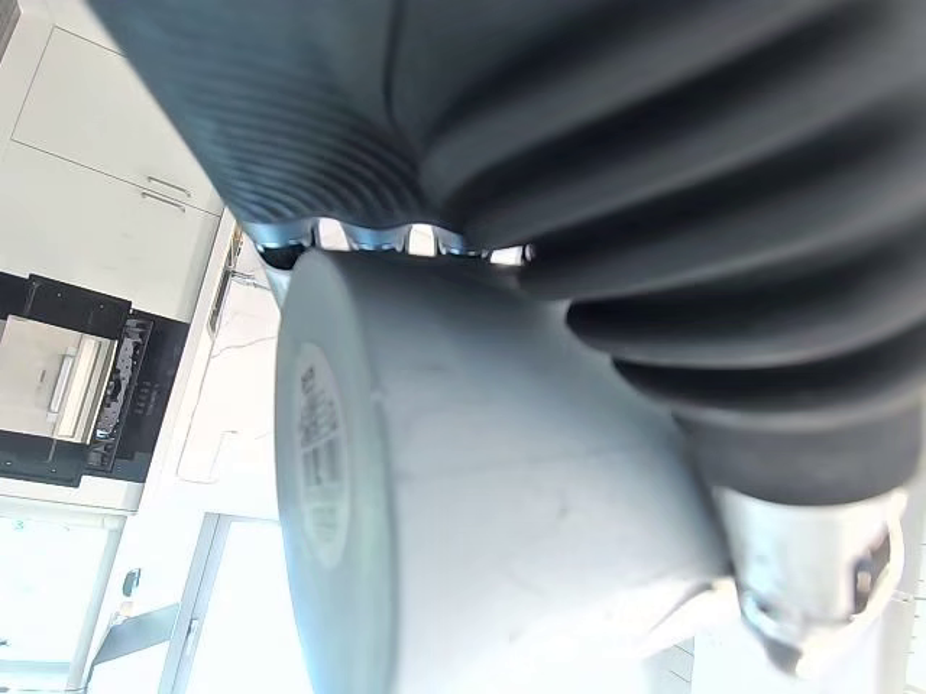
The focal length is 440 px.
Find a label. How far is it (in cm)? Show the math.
Pixel: (323, 476)
Opposite edges: (311, 344), (331, 567)
Apparent span = √((331 - 311)² + (567 - 344)²) = 224 px
True span ≈ 4.2 cm
Distance = focal length · true span / apparent span = 440 · 4.2 / 224 = 8.2 cm
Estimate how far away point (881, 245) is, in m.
0.049
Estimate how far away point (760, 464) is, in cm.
6.5
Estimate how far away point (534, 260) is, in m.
0.069
